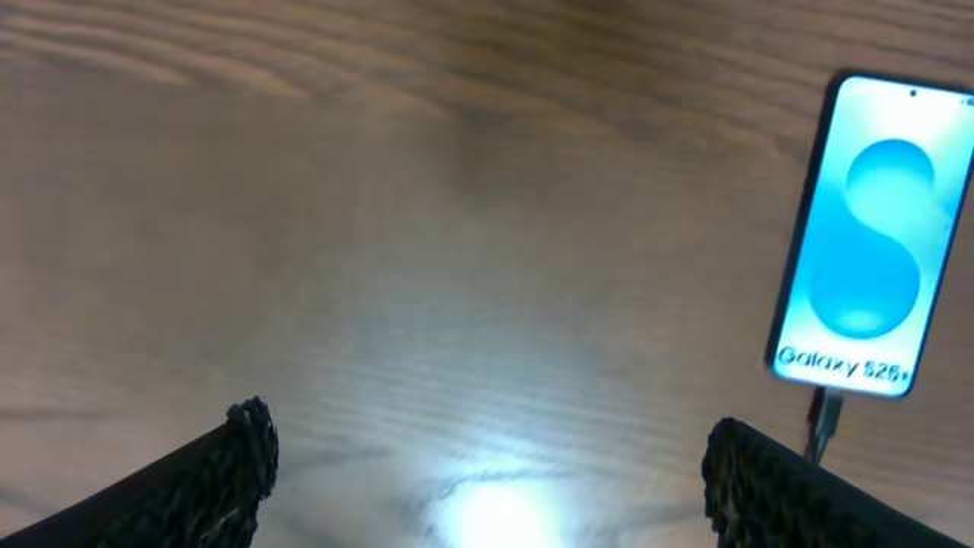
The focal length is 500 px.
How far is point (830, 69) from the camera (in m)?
0.246
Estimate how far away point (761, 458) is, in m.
0.079
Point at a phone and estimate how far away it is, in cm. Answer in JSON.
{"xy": [891, 165], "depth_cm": 24.3}
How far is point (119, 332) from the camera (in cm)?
26.5
